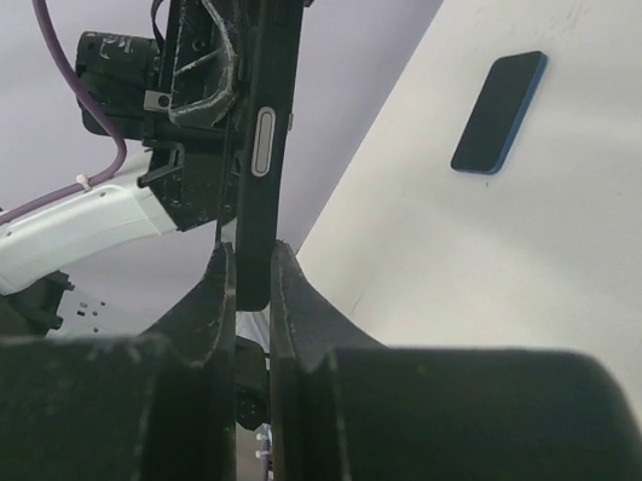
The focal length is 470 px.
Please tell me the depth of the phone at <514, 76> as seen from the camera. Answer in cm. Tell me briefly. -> The phone at <514, 76> is at a depth of 52.3cm.
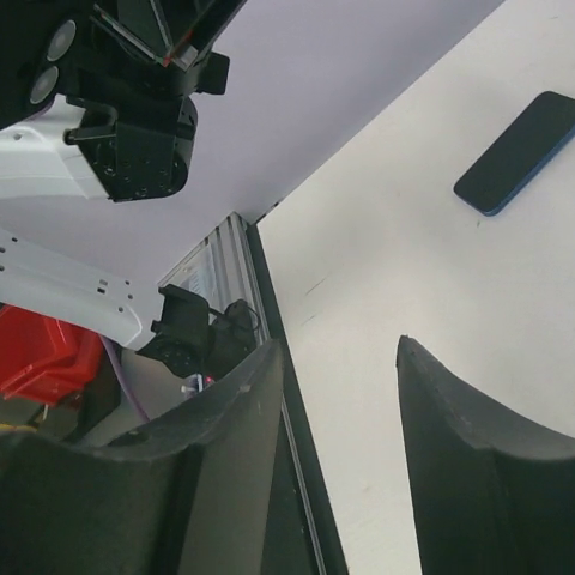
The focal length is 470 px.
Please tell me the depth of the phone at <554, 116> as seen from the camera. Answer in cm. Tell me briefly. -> The phone at <554, 116> is at a depth of 48.0cm.
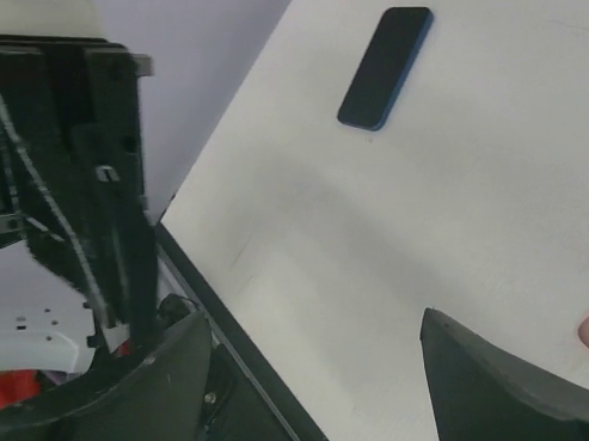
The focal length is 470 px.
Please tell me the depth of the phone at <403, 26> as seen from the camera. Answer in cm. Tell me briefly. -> The phone at <403, 26> is at a depth of 52.3cm.
